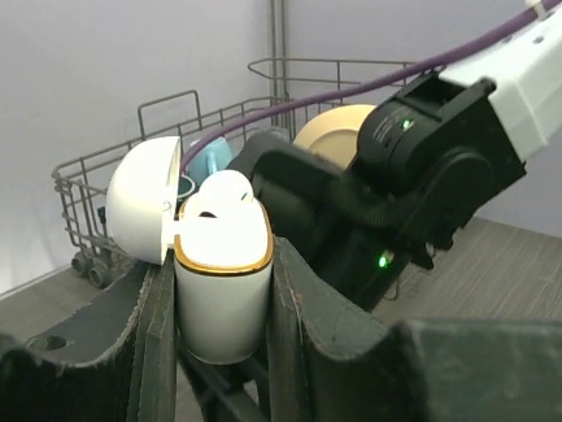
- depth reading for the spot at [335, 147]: 64.8 cm.
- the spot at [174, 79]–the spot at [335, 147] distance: 34.8 cm.
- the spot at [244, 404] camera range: 30.7 cm.
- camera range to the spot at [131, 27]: 75.6 cm.
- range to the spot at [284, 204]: 27.1 cm.
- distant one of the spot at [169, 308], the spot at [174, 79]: The spot at [174, 79].
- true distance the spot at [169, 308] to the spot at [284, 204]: 17.3 cm.
